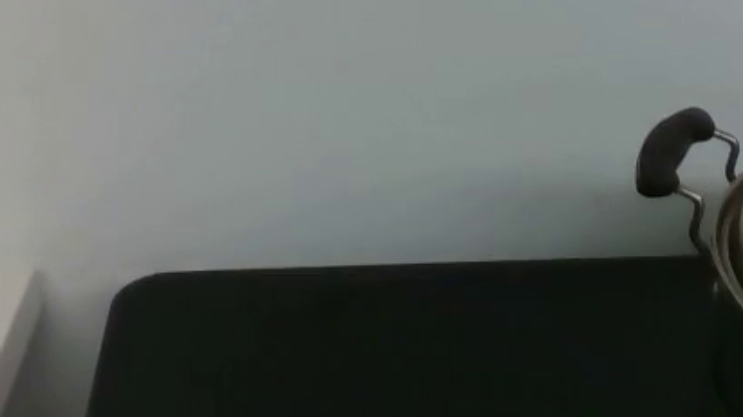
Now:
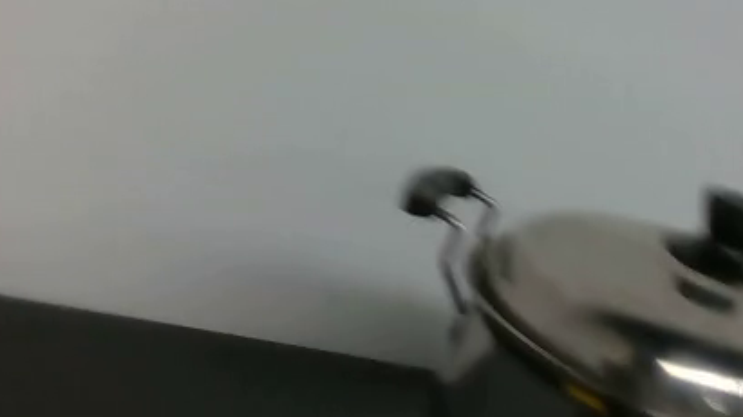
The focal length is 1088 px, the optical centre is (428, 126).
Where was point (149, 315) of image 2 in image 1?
[435, 251]
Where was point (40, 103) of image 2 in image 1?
[292, 102]
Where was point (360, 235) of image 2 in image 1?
[615, 148]
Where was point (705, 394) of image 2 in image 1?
out of view
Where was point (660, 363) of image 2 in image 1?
out of view
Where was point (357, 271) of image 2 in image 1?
[619, 179]
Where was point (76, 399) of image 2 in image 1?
[388, 374]
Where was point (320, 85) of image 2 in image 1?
[544, 24]
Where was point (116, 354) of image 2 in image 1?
[414, 311]
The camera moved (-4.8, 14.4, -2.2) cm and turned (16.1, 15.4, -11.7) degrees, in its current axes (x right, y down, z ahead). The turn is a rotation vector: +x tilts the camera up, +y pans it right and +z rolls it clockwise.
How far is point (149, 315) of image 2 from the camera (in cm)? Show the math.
Match in image 1: (435, 251)
Lens distortion: small
Corrected for the turn = (435, 251) rotated by (-16.1, -15.4, 11.7) degrees = (61, 558)
Shift in y = 558 - 315 = 243 px
Pixels from centre = 558 - 126 = 432 px
Depth = (focal length * move down - pixels from centre * move ahead) / shift = (1088 * 14.4 - 432 * (-2.2)) / 243 = (15667.2 - (-950.4)) / 243 = 16617.6 / 243 = 68.4 cm
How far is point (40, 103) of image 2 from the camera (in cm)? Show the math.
Match in image 1: (292, 102)
Lens distortion: small
Corrected for the turn = (292, 102) rotated by (-16.1, -15.4, 11.7) degrees = (-57, 361)
Shift in y = 361 - 103 = 258 px
Pixels from centre = 361 - 126 = 235 px
Depth = (focal length * move down - pixels from centre * move ahead) / shift = (1088 * 14.4 - 235 * (-2.2)) / 258 = (15667.2 - (-517)) / 258 = 16184.2 / 258 = 62.7 cm
